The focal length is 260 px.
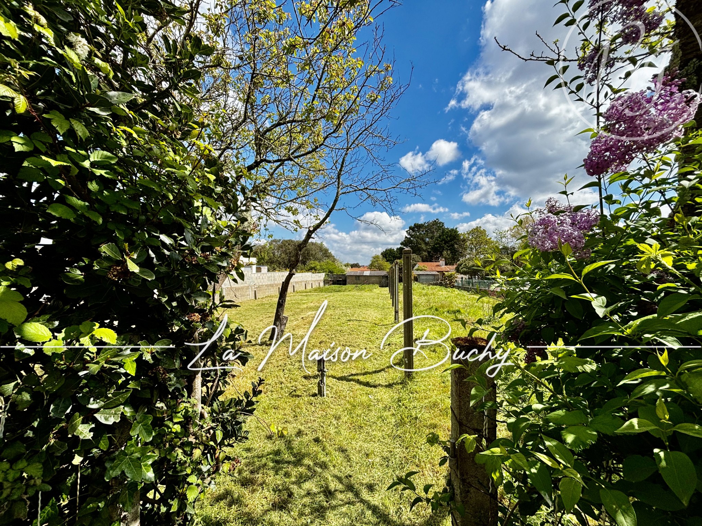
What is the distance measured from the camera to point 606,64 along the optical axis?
127cm

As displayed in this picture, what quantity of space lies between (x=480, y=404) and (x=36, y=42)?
6.40ft

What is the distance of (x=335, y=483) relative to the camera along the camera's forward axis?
7.22 ft

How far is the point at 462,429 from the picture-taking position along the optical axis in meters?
1.36

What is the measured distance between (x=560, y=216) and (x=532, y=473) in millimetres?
957

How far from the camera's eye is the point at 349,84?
3.93 m

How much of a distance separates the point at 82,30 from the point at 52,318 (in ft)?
3.70

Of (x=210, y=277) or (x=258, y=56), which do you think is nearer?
(x=210, y=277)

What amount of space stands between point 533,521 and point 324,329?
18.3 feet

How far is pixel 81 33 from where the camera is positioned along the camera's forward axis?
3.34ft

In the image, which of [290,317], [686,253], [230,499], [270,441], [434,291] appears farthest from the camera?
[434,291]

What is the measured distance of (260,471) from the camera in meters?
2.34

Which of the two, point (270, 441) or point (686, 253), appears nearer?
point (686, 253)

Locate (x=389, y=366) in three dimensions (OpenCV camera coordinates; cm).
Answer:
(71, 190, 474)

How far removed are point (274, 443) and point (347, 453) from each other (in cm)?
79

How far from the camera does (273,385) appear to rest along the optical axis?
160 inches

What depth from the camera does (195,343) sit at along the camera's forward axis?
1324 millimetres

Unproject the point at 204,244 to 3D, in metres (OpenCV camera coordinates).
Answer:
(-0.69, -0.09, 1.22)

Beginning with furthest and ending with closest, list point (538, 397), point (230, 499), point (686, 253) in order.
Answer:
point (230, 499)
point (538, 397)
point (686, 253)

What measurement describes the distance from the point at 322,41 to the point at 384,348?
5.21m

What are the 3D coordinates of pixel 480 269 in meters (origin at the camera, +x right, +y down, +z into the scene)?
(0.75, 0.04, 1.50)

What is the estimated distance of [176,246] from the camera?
3.78ft
